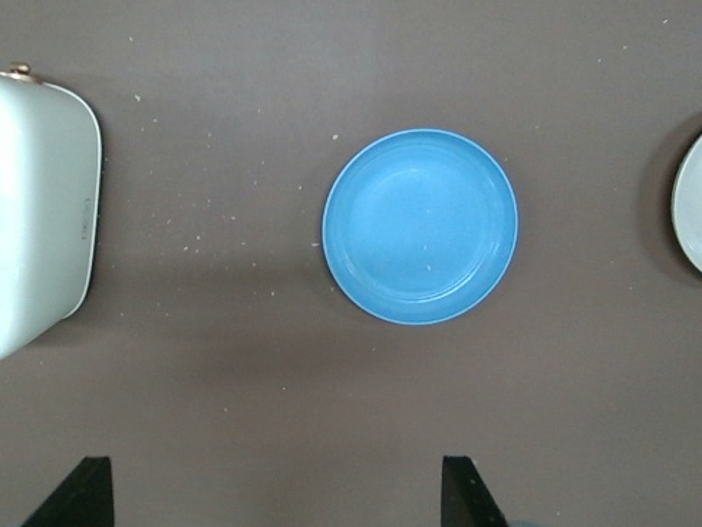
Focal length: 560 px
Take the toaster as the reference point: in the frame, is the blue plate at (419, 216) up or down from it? down
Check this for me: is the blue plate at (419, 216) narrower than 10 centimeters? no
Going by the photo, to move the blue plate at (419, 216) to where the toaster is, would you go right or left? left
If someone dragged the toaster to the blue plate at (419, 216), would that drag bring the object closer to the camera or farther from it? farther
